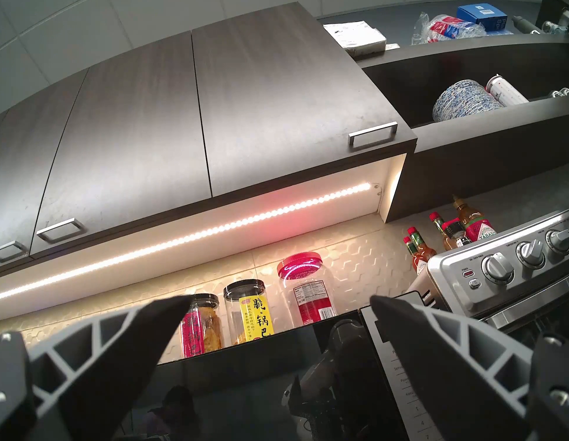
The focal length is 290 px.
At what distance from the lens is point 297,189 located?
2.120 ft

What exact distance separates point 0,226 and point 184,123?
58.8 centimetres

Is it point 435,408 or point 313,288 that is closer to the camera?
point 435,408

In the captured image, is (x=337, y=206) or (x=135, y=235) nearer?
(x=135, y=235)

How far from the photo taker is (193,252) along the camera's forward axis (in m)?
0.793

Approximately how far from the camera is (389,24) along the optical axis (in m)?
1.602

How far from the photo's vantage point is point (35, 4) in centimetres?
116.7

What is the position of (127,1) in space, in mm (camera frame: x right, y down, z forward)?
(-875, -1231, 1368)

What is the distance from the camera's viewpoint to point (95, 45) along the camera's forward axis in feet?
4.936

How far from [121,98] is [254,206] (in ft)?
2.027

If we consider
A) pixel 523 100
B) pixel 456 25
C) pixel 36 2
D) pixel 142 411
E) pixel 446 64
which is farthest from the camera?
pixel 36 2

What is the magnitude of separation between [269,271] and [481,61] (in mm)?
1036

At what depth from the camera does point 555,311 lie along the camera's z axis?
1.186ft

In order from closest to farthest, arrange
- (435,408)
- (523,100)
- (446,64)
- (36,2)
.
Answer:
1. (435,408)
2. (523,100)
3. (446,64)
4. (36,2)

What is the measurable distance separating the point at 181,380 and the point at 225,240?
46.3 cm

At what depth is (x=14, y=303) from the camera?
0.760 meters

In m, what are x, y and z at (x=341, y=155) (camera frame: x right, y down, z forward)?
(0.121, -0.137, 0.599)

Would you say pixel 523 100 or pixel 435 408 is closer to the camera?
pixel 435 408

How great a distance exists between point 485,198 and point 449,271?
650mm

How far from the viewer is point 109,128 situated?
780 mm

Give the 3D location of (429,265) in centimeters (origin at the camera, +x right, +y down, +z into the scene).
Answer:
(22.3, 6.8, 42.3)

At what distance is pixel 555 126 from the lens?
2.230 ft

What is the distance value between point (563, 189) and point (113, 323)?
4.320 feet
